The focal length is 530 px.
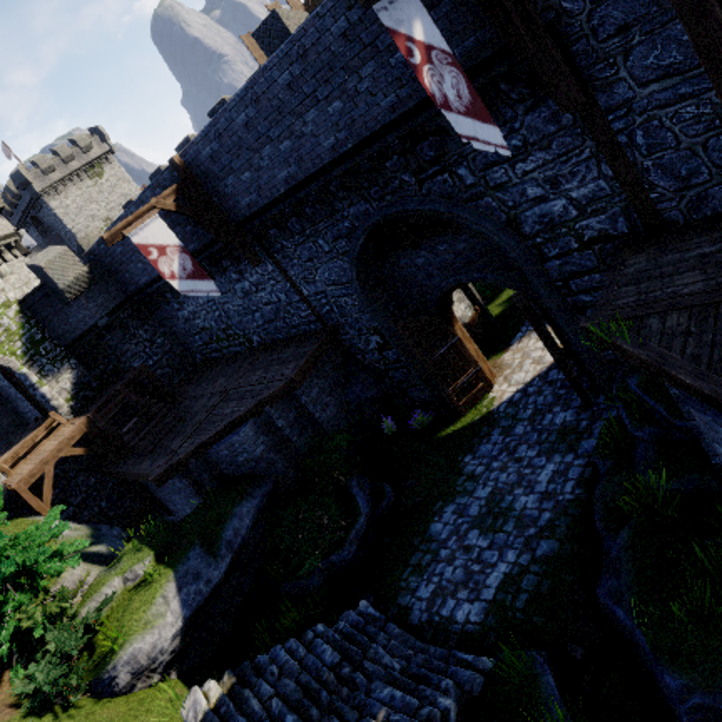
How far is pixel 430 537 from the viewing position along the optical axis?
13.1 meters

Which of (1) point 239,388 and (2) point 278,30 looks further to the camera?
(1) point 239,388

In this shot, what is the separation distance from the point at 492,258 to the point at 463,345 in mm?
3248

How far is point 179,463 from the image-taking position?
1620 cm

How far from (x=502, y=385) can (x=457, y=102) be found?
35.5 feet

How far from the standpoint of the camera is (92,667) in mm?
11715

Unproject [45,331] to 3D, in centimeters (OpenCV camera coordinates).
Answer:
(-1312, -121, 2098)

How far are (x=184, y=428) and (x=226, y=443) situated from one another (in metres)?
3.09

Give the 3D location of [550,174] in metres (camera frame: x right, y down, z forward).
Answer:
(3.63, -3.64, 10.41)

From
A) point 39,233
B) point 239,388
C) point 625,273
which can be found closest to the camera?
point 625,273

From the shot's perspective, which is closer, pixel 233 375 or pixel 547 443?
pixel 547 443

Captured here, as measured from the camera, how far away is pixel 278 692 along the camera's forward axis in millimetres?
10014

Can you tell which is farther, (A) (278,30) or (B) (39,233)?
(B) (39,233)

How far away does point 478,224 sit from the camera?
11.7 metres

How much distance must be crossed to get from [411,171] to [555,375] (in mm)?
7369

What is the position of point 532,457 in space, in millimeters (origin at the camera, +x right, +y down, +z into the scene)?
(4002, 2191, 13711)

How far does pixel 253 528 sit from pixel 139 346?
11.6 metres

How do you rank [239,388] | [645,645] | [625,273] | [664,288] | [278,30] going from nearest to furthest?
[645,645] → [664,288] → [625,273] → [278,30] → [239,388]

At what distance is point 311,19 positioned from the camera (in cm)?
973

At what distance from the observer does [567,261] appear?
457 inches

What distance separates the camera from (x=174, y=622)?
12201 millimetres

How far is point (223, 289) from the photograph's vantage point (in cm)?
1900

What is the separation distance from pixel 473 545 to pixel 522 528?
1.06 m
